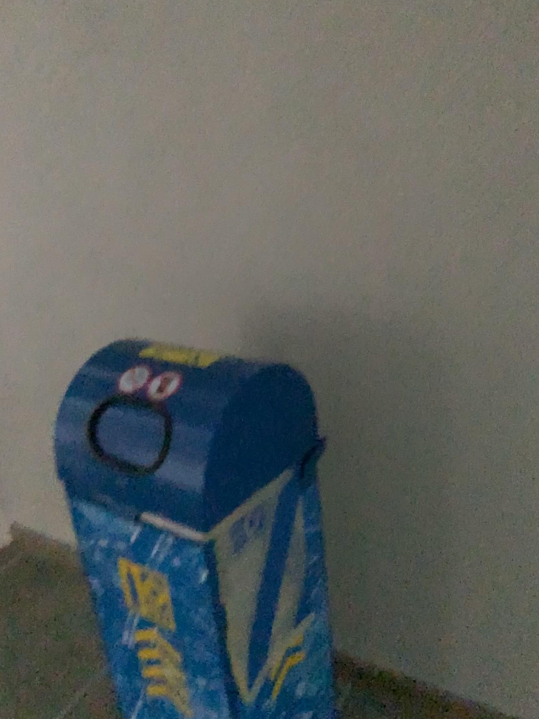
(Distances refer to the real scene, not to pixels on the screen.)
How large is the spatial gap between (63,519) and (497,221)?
1.86m

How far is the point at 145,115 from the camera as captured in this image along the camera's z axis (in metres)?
1.52

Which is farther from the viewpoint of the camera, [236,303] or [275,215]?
[236,303]

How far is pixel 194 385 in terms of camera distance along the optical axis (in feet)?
3.72

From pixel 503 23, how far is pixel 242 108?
0.54 meters

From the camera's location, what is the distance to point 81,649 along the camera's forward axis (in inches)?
79.8

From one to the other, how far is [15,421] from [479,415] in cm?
167

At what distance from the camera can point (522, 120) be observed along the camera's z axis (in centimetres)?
111

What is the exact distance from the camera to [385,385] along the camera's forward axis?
147 cm

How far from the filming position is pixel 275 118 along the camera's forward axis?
1.35m

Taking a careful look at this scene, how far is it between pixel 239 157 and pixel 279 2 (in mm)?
317

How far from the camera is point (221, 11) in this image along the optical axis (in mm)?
1319

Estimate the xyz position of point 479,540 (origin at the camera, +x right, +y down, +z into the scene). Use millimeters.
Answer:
(476, 409, 1492)

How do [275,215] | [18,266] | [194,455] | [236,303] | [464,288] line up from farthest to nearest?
1. [18,266]
2. [236,303]
3. [275,215]
4. [464,288]
5. [194,455]

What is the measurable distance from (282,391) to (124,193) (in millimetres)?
752

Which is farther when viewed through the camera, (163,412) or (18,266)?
(18,266)

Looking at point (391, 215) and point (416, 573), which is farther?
point (416, 573)

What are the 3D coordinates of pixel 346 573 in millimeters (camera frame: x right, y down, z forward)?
(199, 558, 1719)

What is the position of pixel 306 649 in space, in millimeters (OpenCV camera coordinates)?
(83, 649, 1478)

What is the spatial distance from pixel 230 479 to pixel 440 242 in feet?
2.00

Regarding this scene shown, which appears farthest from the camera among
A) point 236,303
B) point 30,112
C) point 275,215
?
point 30,112

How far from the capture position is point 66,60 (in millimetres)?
1579

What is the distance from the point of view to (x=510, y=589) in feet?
4.93
